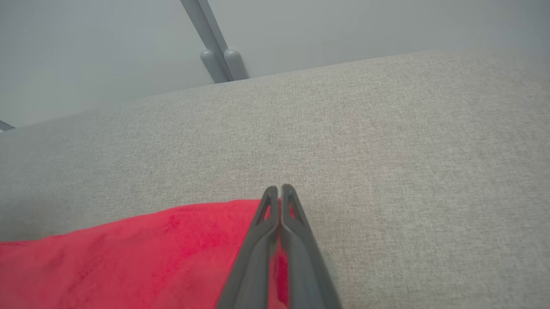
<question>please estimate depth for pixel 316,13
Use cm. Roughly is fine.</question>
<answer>42cm</answer>
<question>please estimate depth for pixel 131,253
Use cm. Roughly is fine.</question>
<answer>16cm</answer>
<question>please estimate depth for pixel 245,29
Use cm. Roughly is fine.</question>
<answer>46cm</answer>
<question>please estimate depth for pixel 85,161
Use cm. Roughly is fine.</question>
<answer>25cm</answer>
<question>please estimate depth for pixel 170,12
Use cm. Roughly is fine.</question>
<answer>44cm</answer>
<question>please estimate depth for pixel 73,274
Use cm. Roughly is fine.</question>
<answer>16cm</answer>
